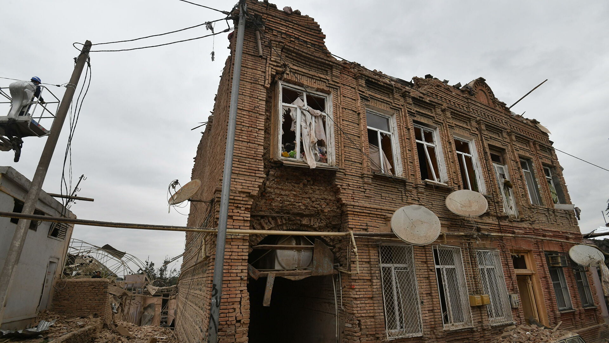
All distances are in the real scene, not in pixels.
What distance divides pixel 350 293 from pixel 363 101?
5.40 m

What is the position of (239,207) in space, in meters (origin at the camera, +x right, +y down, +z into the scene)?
(-1.34, 0.74, 6.30)

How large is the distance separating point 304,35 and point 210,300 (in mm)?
7067

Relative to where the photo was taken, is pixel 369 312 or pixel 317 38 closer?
pixel 369 312

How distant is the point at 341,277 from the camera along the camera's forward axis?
7.41 meters

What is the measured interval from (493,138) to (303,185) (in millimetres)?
9390

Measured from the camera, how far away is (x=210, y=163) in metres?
9.43

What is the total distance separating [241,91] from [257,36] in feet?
5.39

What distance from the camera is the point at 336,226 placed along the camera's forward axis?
7711 mm

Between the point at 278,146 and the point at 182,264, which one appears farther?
the point at 182,264

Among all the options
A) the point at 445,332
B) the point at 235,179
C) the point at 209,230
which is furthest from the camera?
the point at 445,332

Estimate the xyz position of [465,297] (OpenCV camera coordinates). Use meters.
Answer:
(4.58, 3.57, 8.73)

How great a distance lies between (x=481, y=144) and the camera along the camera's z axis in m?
11.8

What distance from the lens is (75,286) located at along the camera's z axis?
11.2m

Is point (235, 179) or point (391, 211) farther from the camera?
point (391, 211)

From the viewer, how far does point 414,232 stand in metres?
7.33

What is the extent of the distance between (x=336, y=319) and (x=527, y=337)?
5.81 meters

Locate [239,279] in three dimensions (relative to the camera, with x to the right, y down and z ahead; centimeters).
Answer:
(-126, 208, 594)

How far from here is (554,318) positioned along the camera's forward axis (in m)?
10.5

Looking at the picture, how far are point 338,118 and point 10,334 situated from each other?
9637 mm

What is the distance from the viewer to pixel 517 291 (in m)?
9.84

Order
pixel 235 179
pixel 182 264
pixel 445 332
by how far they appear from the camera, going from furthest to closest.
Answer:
1. pixel 182 264
2. pixel 445 332
3. pixel 235 179

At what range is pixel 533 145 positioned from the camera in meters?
14.1
